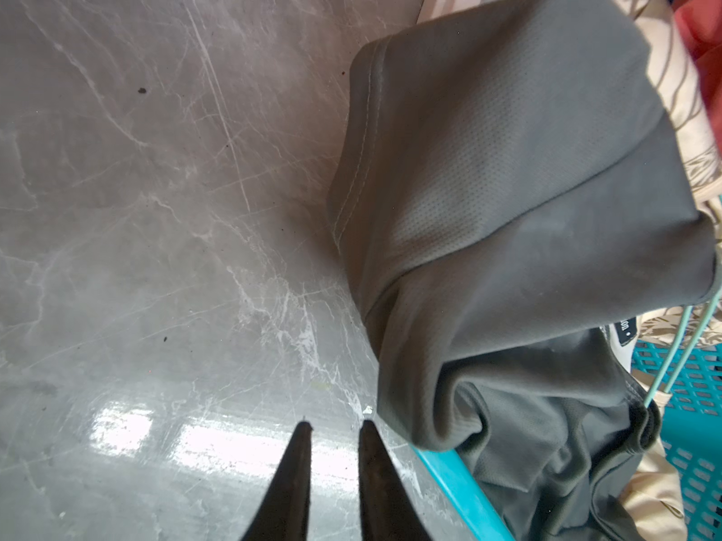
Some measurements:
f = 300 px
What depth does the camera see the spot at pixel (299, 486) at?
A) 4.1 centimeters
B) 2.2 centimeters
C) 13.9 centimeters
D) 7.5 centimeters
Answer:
D)
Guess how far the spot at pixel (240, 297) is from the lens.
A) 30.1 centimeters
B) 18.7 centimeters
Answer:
B)
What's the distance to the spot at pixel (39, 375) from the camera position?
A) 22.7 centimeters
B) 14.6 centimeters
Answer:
B)
